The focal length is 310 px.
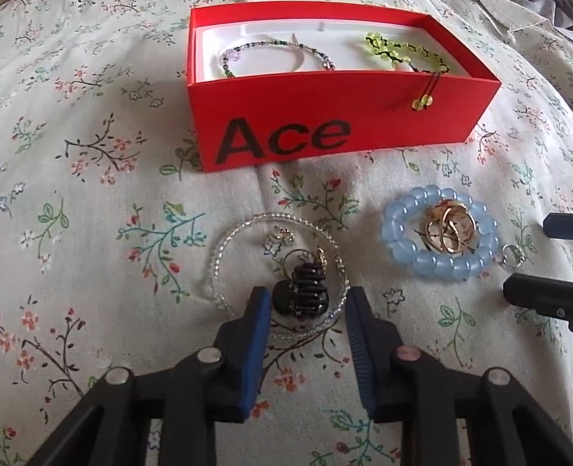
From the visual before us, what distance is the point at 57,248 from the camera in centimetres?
12.8

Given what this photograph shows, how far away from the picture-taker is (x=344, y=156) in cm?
16.5

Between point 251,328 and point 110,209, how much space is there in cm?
10.3

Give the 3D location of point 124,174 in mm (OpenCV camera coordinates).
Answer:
(-89, -31, 150)

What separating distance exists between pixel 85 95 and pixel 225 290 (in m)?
0.178

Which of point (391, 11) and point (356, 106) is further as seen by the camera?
point (391, 11)

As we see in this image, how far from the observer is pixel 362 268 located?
0.139 metres

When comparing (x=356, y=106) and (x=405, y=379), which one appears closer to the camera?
(x=405, y=379)

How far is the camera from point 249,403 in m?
0.069

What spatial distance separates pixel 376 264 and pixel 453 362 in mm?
59

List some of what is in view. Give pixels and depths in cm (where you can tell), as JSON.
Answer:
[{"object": "floral bedspread", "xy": [68, 165], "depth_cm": 14.4}, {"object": "red box", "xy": [345, 115], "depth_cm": 14.2}, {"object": "yellow-green bead bracelet", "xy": [402, 49]}, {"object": "clear beaded bracelet", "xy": [224, 255]}, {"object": "pale blue bead bracelet", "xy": [439, 240]}]

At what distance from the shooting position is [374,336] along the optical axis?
0.085 metres

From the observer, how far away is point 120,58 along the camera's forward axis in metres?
0.199

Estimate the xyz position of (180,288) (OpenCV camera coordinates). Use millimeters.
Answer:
(-47, 25, 129)

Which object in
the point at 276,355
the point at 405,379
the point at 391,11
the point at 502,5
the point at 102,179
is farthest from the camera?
the point at 502,5

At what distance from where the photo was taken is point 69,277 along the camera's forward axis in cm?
12.3

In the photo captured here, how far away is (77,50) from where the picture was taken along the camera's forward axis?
8.07 inches

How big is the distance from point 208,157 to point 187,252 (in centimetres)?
4.8
